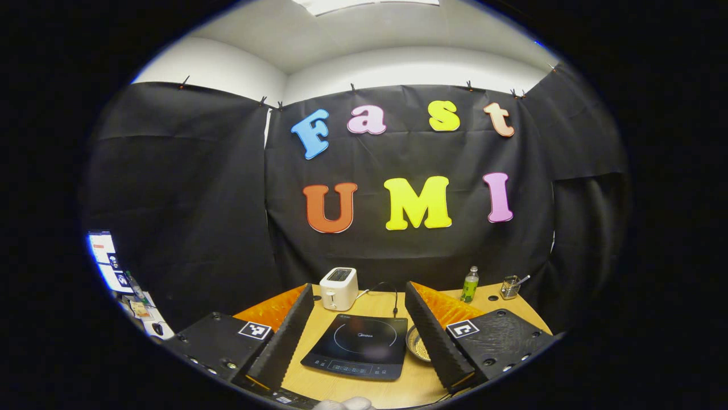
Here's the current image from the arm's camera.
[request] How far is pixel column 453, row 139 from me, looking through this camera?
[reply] 81.3cm.
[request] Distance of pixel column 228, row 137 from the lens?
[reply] 71.9cm.
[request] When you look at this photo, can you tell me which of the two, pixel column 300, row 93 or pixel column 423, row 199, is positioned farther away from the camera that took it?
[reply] Pixel column 300, row 93.
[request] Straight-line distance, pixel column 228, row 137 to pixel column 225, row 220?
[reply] 50.6cm.
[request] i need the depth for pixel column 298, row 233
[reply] 96.9cm.
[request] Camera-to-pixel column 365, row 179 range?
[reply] 91.3cm.
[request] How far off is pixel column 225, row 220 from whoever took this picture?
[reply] 71.4cm.
